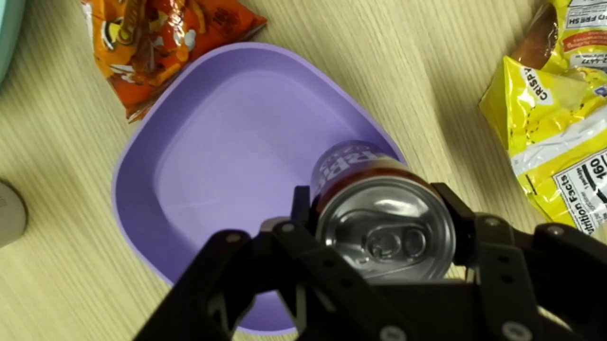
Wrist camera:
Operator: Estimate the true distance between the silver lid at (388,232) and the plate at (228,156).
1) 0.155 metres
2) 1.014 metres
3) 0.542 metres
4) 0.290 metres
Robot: 1)
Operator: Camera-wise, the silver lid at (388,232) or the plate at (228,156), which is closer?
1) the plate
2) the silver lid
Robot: 2)
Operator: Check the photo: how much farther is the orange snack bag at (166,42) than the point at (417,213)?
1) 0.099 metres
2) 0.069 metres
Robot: 2)
